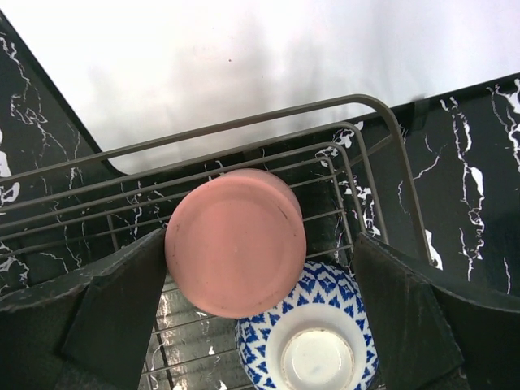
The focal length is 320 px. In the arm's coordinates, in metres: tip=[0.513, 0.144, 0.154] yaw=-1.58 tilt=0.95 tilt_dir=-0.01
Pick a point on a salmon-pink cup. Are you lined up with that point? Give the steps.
Salmon-pink cup: pixel (236, 247)
Going straight down, the gripper lands at: (259, 239)
Error right in the picture ≈ -0.009 m
Error up in the picture ≈ -0.002 m
Picture right, in the arm's axes = (cos(yaw), sin(yaw)) = (cos(-1.58), sin(-1.58)) = (-0.009, -1.000)
Picture up, in the arm's axes = (-sin(yaw), cos(yaw)) = (1.000, -0.009)
Move = error right × picture right + error up × picture up = -0.009 × (-0.009, -1.000) + (-0.002) × (1.000, -0.009) = (-0.002, 0.009) m
New position = tip + move = (0.513, 0.144) + (-0.002, 0.009) = (0.511, 0.153) m
Length of the move = √((-0.002)² + 0.009²) = 0.009 m
Lined up (within 0.02 m)? 0.009 < 0.02, so yes
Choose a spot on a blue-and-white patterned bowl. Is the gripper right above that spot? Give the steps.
Blue-and-white patterned bowl: pixel (311, 343)
Going straight down, the gripper lands at: (259, 239)
Error right in the picture ≈ 0.032 m
Error up in the picture ≈ -0.071 m
Picture right, in the arm's axes = (cos(yaw), sin(yaw)) = (cos(-1.58), sin(-1.58)) = (-0.009, -1.000)
Picture up, in the arm's axes = (-sin(yaw), cos(yaw)) = (1.000, -0.009)
Move = error right × picture right + error up × picture up = 0.032 × (-0.009, -1.000) + (-0.071) × (1.000, -0.009) = (-0.071, -0.031) m
New position = tip + move = (0.513, 0.144) + (-0.071, -0.031) = (0.442, 0.113) m
Length of the move = √((-0.071)² + (-0.031)²) = 0.077 m
Lined up (within 0.02 m)? 0.077 ≥ 0.02, so no
